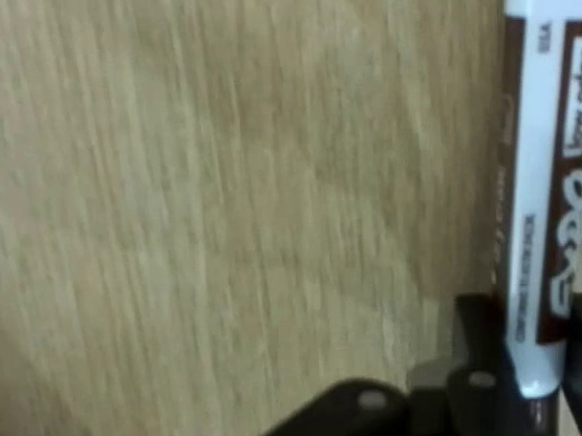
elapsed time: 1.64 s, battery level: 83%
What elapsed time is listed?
1.64 s
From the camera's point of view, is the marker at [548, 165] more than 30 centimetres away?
no
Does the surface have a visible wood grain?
Yes, fine streaks of wood grain run across it.
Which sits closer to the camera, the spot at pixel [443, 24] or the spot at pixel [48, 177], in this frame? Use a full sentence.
Of the spot at pixel [443, 24] and the spot at pixel [48, 177], nearest the camera position is the spot at pixel [443, 24].
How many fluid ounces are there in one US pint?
There are 16 US fluid ounces in one US pint.
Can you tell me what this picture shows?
A close-up view of a light wooden surface with a brown and white Expo marker at the right edge, next to black gripper parts at the bottom.
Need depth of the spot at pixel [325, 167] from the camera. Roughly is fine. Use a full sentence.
The depth of the spot at pixel [325, 167] is 17 centimetres.
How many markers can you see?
Just one.
